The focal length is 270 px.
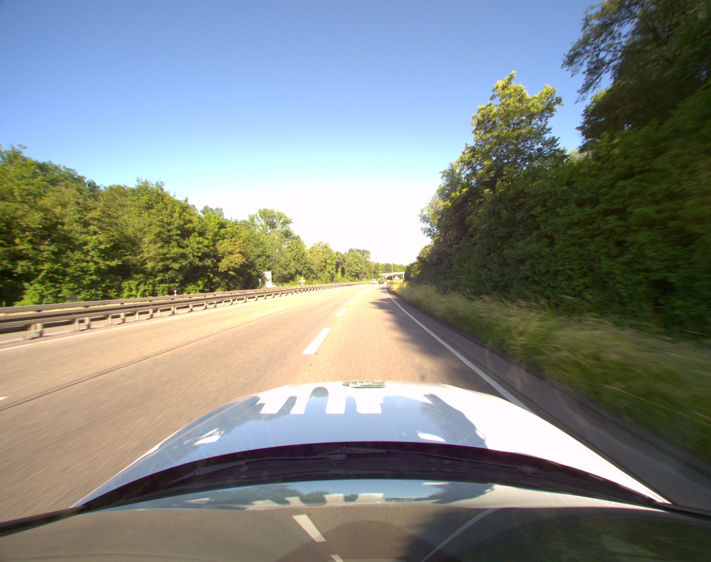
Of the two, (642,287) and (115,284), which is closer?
(642,287)

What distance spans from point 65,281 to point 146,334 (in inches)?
955

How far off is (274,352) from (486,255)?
1240 cm

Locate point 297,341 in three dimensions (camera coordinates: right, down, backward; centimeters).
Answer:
(-163, 158, -689)

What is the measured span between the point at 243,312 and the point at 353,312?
18.5 ft

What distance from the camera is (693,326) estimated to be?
518 centimetres

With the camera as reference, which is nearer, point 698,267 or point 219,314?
point 698,267

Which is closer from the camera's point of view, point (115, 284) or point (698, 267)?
point (698, 267)

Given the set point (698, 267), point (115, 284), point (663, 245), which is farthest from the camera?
point (115, 284)

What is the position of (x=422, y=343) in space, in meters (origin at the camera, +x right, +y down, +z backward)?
(1.51, 1.55, -6.55)

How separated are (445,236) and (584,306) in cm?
2048

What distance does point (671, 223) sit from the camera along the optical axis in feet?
18.4

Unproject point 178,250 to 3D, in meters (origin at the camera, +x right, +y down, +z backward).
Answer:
(-22.83, -3.54, -33.44)

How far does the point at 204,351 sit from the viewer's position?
595 cm

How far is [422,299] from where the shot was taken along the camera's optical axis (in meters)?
12.0

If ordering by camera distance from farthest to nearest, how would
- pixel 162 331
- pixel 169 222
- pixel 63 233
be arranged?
pixel 169 222, pixel 63 233, pixel 162 331

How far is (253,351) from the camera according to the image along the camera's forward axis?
5.95m

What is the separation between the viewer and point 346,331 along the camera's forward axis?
27.0ft

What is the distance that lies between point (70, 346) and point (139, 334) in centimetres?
154

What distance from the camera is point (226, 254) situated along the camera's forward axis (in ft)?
142

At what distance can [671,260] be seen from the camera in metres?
5.71

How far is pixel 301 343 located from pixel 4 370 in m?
5.26

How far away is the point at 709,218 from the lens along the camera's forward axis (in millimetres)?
5183
